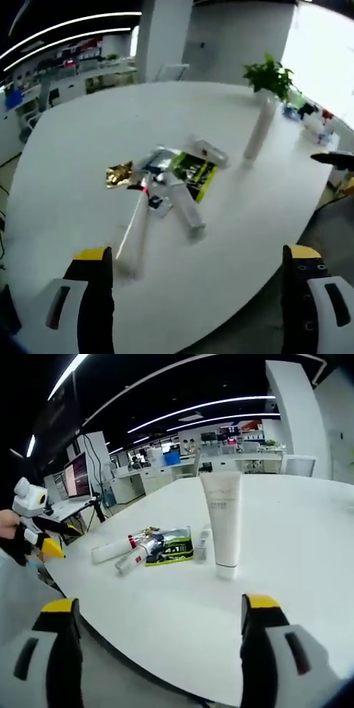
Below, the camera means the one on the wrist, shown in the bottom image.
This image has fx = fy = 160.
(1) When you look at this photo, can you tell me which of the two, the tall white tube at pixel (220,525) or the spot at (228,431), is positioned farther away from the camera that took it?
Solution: the spot at (228,431)
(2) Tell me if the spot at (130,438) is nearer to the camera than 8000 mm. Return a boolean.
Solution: true
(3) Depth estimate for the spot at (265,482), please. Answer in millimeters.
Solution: roughly 746 mm
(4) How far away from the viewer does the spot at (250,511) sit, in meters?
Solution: roughly 0.486 m
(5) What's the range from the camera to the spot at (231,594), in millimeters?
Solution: roughly 237 mm
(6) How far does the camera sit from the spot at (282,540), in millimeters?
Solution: roughly 319 mm
